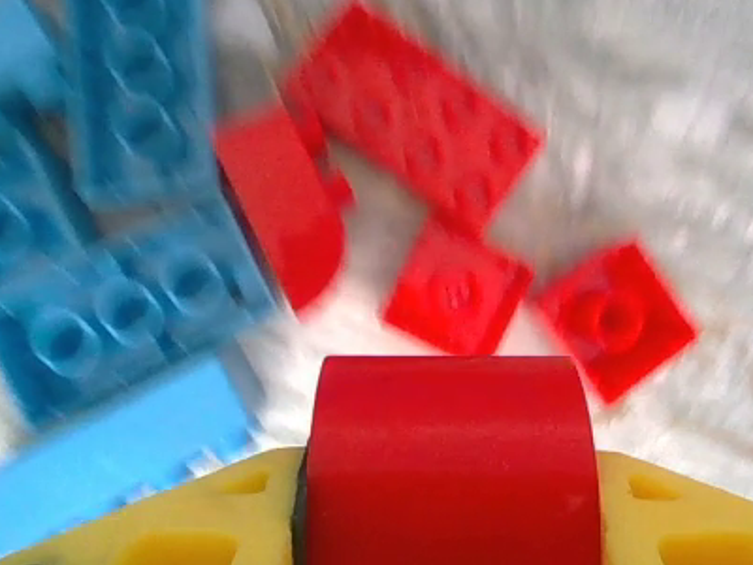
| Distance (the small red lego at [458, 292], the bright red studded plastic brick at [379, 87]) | 2.2 inches |
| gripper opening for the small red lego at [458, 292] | 1.2 inches |
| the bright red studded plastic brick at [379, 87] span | 2.4 inches |
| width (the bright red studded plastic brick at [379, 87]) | 1.2 inches |
